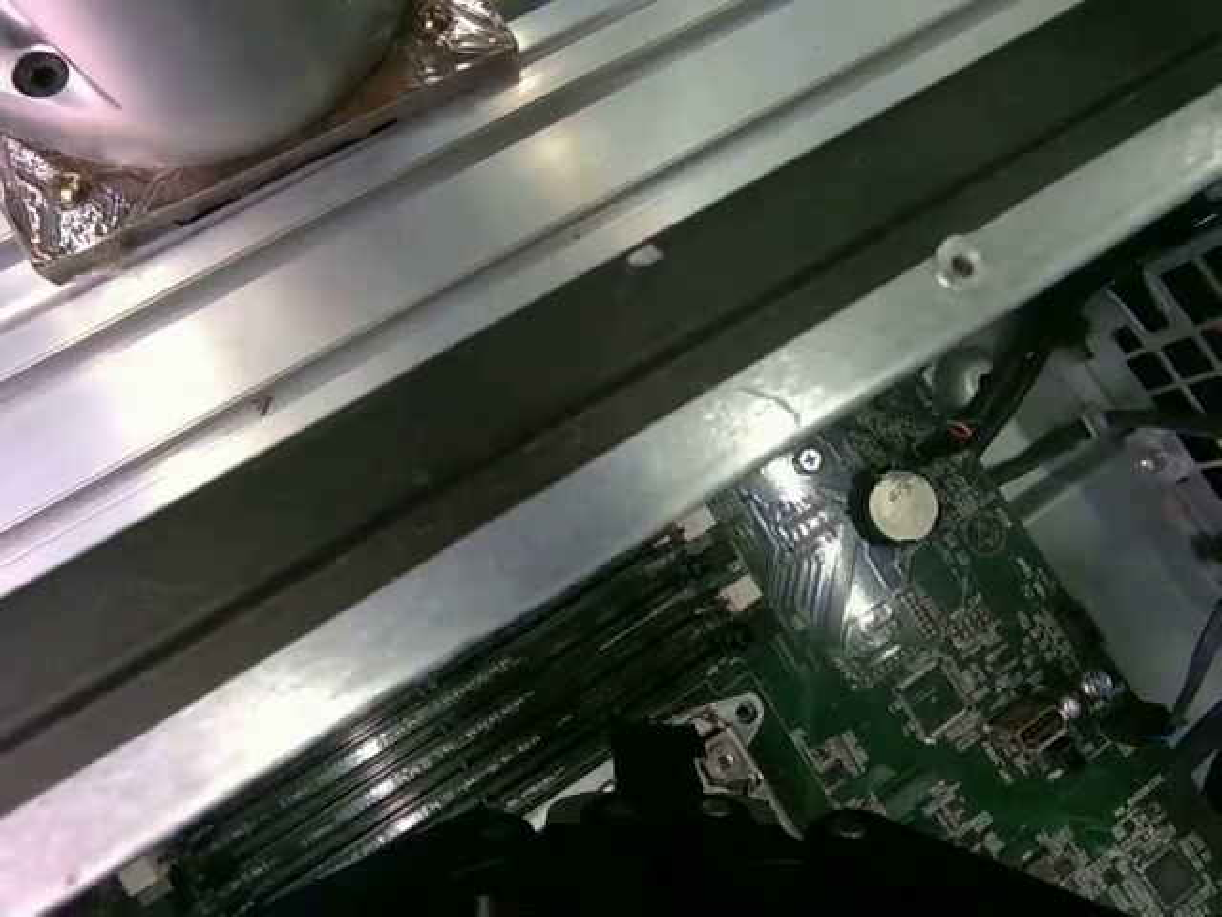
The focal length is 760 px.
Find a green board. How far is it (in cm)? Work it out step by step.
Location: (913, 669)
Edge pixels: (791, 816), (1091, 626)
Apparent size = sqrt((1091 - 791)**2 + (816 - 626)**2) = 355 px
Physical size ~ 10.0 cm
Depth = focal length * physical size / apparent size = 760 * 10.0 / 355 = 21.4 cm
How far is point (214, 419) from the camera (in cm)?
22.1
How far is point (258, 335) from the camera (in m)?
0.226
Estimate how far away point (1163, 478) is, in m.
0.236
